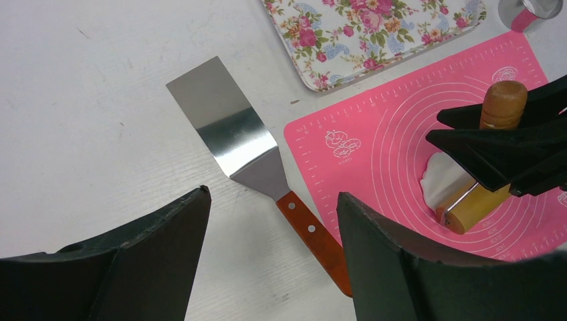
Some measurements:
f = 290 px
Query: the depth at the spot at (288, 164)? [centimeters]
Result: The camera is 34.8 cm from the spot at (288, 164).
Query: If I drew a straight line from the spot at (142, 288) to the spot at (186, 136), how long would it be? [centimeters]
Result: ~26.9 cm
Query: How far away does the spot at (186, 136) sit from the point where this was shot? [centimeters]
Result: I'd estimate 33.2 cm.
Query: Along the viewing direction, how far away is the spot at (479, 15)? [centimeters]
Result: Looks like 40.5 cm.
